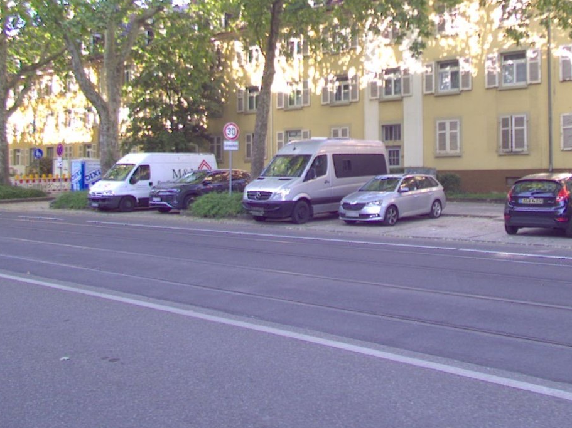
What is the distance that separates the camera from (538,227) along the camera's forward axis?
46.3 feet

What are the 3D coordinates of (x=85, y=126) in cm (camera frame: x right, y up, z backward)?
(-1614, 700, -5179)

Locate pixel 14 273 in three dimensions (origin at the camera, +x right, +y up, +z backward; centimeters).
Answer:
(-399, -83, -973)

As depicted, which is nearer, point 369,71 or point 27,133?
point 369,71

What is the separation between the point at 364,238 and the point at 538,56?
16.5 meters

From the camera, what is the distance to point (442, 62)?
98.5 ft

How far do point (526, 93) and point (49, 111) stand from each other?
41967 millimetres

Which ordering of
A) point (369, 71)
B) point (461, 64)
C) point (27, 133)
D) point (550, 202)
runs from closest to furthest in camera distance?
point (550, 202), point (461, 64), point (369, 71), point (27, 133)

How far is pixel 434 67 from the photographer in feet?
99.0

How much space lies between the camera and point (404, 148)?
103ft

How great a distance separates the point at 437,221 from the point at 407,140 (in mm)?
12765

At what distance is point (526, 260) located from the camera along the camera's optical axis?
9920mm

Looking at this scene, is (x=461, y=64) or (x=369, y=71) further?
(x=369, y=71)

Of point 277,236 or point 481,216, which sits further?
point 481,216

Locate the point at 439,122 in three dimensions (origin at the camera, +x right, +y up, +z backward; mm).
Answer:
(7569, 4378, -30140)

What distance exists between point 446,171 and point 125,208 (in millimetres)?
15014

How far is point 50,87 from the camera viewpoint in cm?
5542

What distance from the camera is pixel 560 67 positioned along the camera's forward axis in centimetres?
2593

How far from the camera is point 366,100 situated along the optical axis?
32953 millimetres

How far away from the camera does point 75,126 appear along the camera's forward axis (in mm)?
52415

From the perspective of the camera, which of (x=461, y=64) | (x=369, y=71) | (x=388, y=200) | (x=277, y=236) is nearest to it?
(x=277, y=236)

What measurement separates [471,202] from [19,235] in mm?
16825

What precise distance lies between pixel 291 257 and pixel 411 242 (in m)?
4.34
